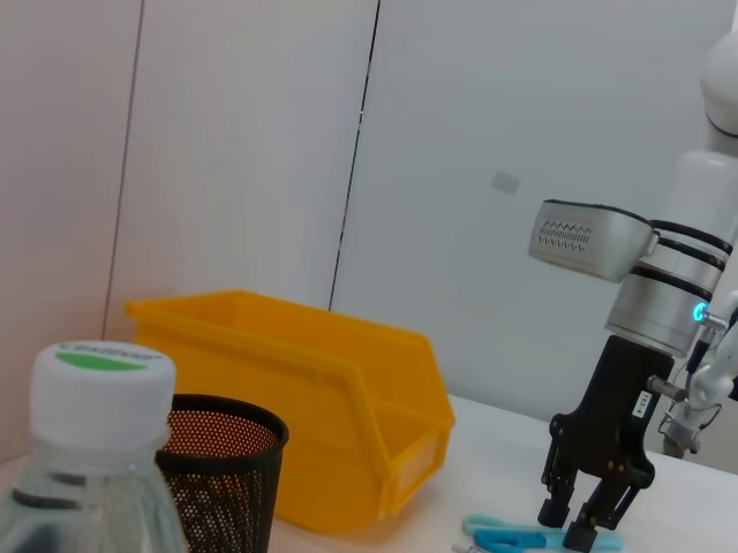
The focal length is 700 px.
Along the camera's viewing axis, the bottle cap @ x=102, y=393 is 16 centimeters out.
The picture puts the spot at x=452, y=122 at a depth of 85 centimeters.
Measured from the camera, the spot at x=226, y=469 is 30 centimeters away.
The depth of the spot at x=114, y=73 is 51 centimeters.
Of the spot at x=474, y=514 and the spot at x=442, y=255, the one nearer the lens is the spot at x=474, y=514.
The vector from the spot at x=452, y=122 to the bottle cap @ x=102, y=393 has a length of 75 centimeters.
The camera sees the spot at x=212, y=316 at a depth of 58 centimeters.
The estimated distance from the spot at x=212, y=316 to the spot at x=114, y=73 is 20 centimeters.
